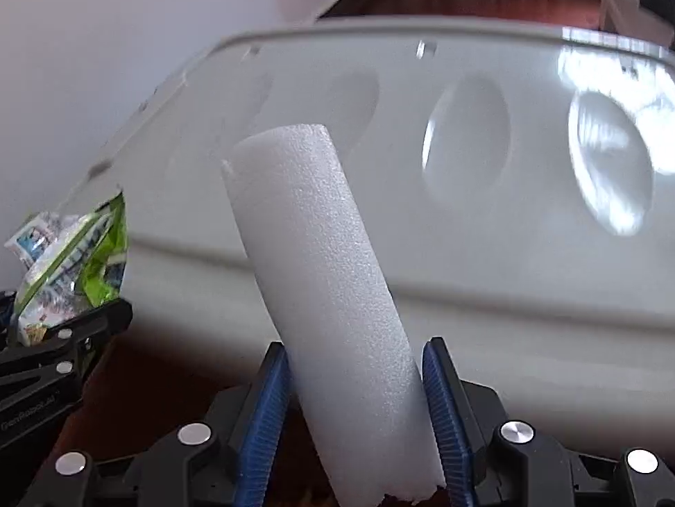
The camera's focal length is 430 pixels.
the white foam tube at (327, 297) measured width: 3 cm
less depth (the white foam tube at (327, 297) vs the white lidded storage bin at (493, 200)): the white foam tube
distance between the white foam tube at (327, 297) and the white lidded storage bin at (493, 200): 20 cm
